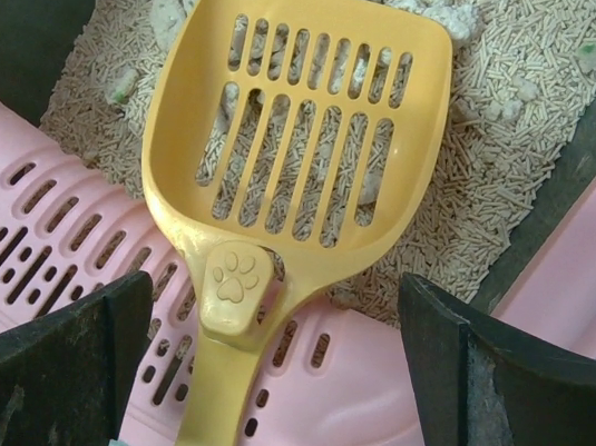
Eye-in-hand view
From the wrist camera, does the litter box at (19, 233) show up left or right of the gripper? Answer in a sentence.
To bring the tool in line with the litter box, nudge it left.
How far in the gripper's pointing direction does the yellow slotted plastic scoop lie beyond the fingertips? Answer in a sentence.
Depth-wise, along the approach, the yellow slotted plastic scoop lies in front of the fingers by 105 millimeters.
pointing line of jaws within 20 millimeters of the yellow slotted plastic scoop
True or false?
false
